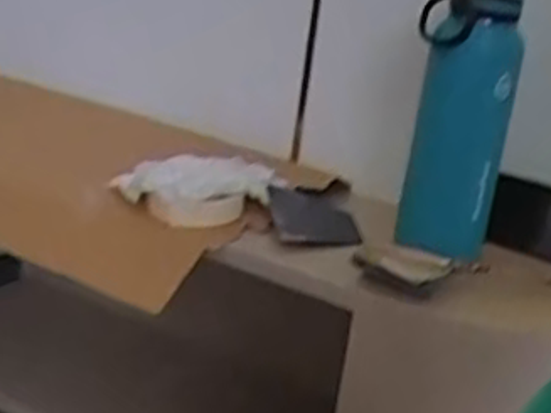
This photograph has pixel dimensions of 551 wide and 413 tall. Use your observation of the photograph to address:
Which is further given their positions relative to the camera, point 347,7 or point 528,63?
point 347,7

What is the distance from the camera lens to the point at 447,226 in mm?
932

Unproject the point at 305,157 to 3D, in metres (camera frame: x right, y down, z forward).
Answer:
(0.038, -0.061, 1.194)

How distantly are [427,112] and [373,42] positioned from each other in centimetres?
39.5

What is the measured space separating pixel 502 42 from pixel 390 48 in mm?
427

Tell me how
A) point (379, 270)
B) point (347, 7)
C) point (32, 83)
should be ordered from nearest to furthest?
point (379, 270), point (32, 83), point (347, 7)

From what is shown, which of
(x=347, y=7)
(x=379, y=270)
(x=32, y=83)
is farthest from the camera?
(x=347, y=7)

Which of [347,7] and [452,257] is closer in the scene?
[452,257]

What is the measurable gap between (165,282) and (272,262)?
0.484ft

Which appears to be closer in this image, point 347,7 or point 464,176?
point 464,176

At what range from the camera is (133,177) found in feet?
3.203

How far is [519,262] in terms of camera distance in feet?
3.103

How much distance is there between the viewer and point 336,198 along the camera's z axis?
3.754ft

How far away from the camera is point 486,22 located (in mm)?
898

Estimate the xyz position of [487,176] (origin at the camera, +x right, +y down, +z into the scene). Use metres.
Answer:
(0.210, -0.030, 0.940)

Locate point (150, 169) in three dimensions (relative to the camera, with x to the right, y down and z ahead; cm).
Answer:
(-12.9, -3.8, 99.2)

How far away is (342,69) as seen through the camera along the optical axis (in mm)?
1248

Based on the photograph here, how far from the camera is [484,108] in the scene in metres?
0.914

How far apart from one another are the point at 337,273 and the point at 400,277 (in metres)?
0.058

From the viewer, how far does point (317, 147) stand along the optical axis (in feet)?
4.010

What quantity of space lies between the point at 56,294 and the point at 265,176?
298 millimetres

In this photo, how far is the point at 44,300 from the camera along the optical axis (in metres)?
0.919

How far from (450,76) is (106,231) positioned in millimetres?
358
